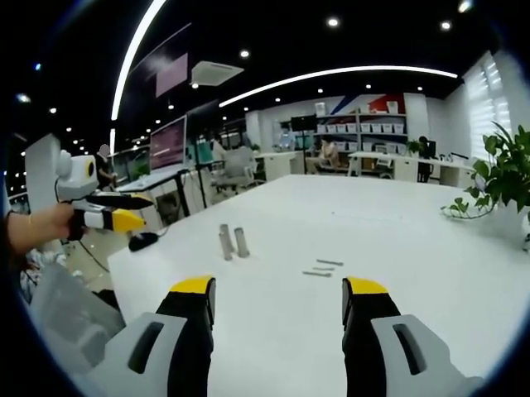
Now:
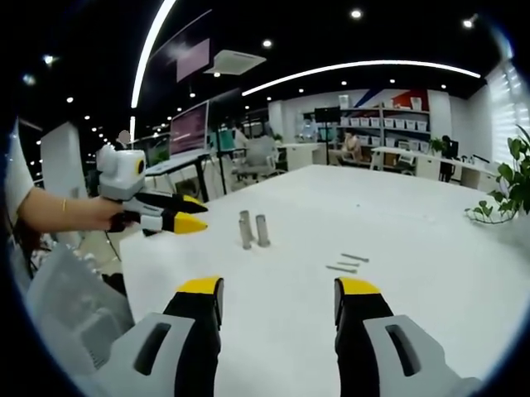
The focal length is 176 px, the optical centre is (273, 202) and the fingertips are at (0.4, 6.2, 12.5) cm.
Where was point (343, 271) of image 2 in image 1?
[318, 275]
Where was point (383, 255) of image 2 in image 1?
[357, 259]
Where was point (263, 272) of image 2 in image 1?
[245, 281]
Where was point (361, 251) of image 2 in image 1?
[336, 256]
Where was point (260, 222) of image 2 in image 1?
[239, 234]
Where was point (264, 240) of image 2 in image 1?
[244, 251]
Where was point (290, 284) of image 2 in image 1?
[270, 291]
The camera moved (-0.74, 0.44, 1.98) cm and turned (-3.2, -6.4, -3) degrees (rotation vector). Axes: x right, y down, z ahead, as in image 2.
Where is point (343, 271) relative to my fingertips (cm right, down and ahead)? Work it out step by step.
In image 1: (318, 275)
Lens distortion: too large to triangulate
Depth ≈ 25.6 cm
Right of the camera ≈ 11.5 cm
Down from the camera ≈ 11.3 cm
Offset = (right, down, depth) − fingertips = (11.5, 11.3, 25.6) − (0.4, 6.2, 12.5) = (11.1, 5.1, 13.1) cm
Between the fingers? no
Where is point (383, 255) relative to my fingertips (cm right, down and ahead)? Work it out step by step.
In image 1: (357, 259)
Lens distortion: too large to triangulate
Depth ≈ 27.0 cm
Right of the camera ≈ 20.5 cm
Down from the camera ≈ 10.0 cm
Offset = (right, down, depth) − fingertips = (20.5, 10.0, 27.0) − (0.4, 6.2, 12.5) = (20.1, 3.8, 14.5) cm
Between the fingers? no
